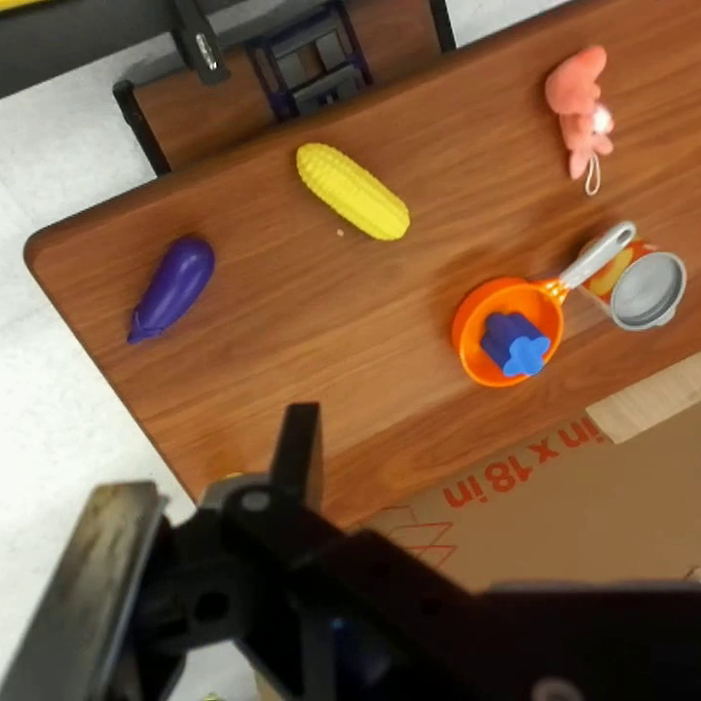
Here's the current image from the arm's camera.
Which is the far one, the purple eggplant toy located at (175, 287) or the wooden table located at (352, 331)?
wooden table
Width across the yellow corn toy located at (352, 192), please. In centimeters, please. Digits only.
3.3
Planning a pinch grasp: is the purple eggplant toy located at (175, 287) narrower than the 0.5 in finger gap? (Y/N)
N
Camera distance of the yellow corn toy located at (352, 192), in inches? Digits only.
17.7
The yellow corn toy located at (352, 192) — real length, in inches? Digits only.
3.4
